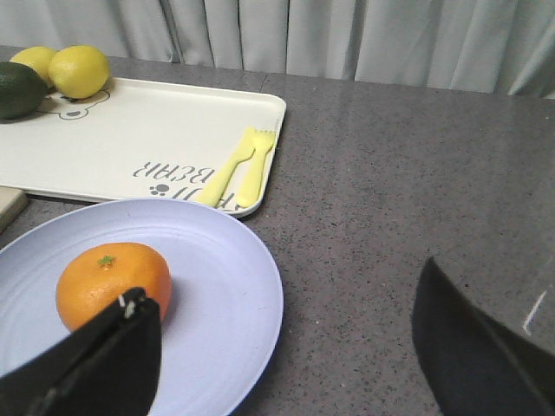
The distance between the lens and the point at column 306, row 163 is 0.496m.
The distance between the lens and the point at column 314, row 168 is 0.487m.
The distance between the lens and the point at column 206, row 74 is 0.684m.
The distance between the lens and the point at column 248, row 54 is 0.692m.
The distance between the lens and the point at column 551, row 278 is 0.373m.
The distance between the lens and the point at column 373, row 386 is 0.289m.
